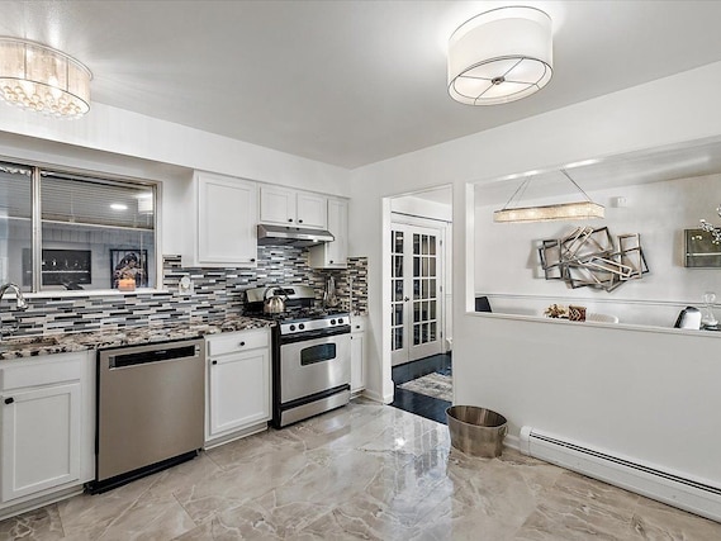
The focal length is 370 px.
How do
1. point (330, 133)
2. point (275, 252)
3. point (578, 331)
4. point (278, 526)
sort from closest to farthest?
point (278, 526) → point (578, 331) → point (330, 133) → point (275, 252)

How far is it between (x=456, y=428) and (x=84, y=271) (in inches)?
119

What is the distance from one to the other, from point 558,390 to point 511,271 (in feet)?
10.2

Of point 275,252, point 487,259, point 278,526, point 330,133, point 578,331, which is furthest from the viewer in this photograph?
point 487,259

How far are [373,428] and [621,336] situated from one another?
6.50 feet

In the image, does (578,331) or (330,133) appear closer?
(578,331)

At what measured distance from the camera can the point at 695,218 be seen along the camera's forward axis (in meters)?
4.01

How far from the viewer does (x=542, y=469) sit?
2.48m

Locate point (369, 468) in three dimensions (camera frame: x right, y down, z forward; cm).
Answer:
(6, 134, 250)

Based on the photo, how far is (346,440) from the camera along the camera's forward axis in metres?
2.92

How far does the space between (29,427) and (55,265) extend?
1141 millimetres

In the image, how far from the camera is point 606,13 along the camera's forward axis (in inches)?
63.7

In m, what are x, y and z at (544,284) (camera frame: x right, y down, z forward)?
(2.57, 0.19, 5.13)

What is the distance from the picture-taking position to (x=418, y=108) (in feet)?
8.48

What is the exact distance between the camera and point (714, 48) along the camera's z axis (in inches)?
73.8

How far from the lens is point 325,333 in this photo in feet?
11.3

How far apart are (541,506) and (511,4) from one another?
2.56 m

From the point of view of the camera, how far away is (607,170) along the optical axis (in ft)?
12.0

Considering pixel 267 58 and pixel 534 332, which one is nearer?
pixel 267 58

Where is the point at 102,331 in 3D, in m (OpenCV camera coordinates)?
(-1.91, 0.45, 2.74)

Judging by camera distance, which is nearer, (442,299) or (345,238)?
(345,238)

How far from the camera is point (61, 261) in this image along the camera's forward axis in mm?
2686

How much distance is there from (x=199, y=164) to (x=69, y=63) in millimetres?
1107
